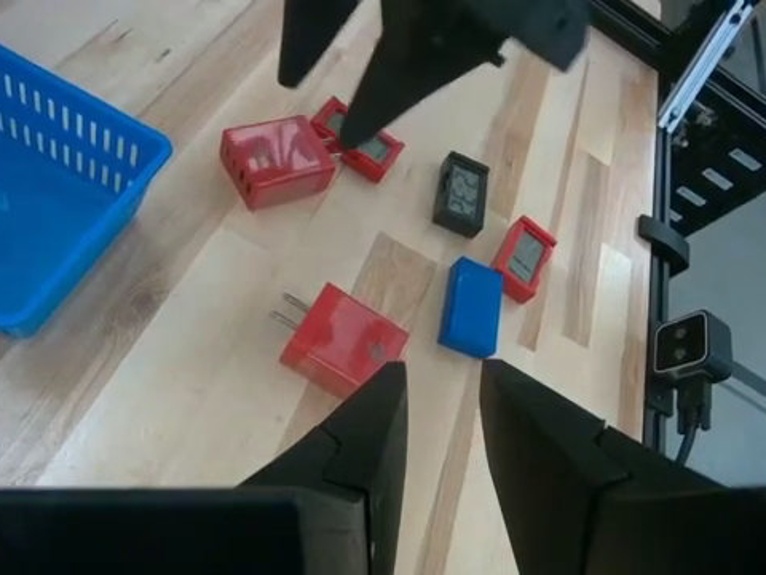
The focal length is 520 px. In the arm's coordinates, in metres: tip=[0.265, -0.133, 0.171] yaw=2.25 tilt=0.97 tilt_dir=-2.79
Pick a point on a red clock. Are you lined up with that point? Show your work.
Red clock: at (529, 245)
Spot straight below the gripper: (264, 509)
Error right in the picture ≈ 0.168 m
Error up in the picture ≈ 0.194 m
Picture right, in the arm's axes = (cos(yaw), sin(yaw)) = (cos(2.25), sin(2.25)) = (-0.628, 0.778)
Picture up, in the arm's axes = (-sin(yaw), cos(yaw)) = (-0.778, -0.628)
Move = error right · picture right + error up · picture up = 0.168 · (-0.628, 0.778) + 0.194 · (-0.778, -0.628) = (-0.256, 0.009) m
Target = tip + move = (0.265, -0.133) + (-0.256, 0.009) = (0.009, -0.124) m
Distance to move = √((-0.256)² + 0.009²) = 0.256 m
Lined up (within 0.02 m)? 0.256 ≥ 0.02, so no
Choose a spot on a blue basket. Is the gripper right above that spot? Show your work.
Blue basket: at (24, 165)
Spot straight below the gripper: (264, 509)
Error right in the picture ≈ -0.151 m
Error up in the picture ≈ 0.157 m
Picture right, in the arm's axes = (cos(yaw), sin(yaw)) = (cos(2.25), sin(2.25)) = (-0.628, 0.778)
Picture up, in the arm's axes = (-sin(yaw), cos(yaw)) = (-0.778, -0.628)
Move = error right · picture right + error up · picture up = -0.151 · (-0.628, 0.778) + 0.157 · (-0.778, -0.628) = (-0.027, -0.216) m
Target = tip + move = (0.265, -0.133) + (-0.027, -0.216) = (0.238, -0.349) m
Distance to move = √((-0.027)² + (-0.216)²) = 0.218 m
Lined up (within 0.02 m)? 0.218 ≥ 0.02, so no
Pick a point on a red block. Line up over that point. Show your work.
Red block: at (276, 160)
Spot straight below the gripper: (264, 509)
Error right in the picture ≈ -0.027 m, ignoring height (the point only appears right of the landing spot because of the viewpoint)
Error up in the picture ≈ 0.186 m
Picture right, in the arm's axes = (cos(yaw), sin(yaw)) = (cos(2.25), sin(2.25)) = (-0.628, 0.778)
Picture up, in the arm's axes = (-sin(yaw), cos(yaw)) = (-0.778, -0.628)
Move = error right · picture right + error up · picture up = -0.027 · (-0.628, 0.778) + 0.186 · (-0.778, -0.628) = (-0.128, -0.138) m
Target = tip + move = (0.265, -0.133) + (-0.128, -0.138) = (0.137, -0.271) m
Distance to move = √((-0.128)² + (-0.138)²) = 0.188 m
Already lined up (within 0.02 m)? 0.188 ≥ 0.02, so no
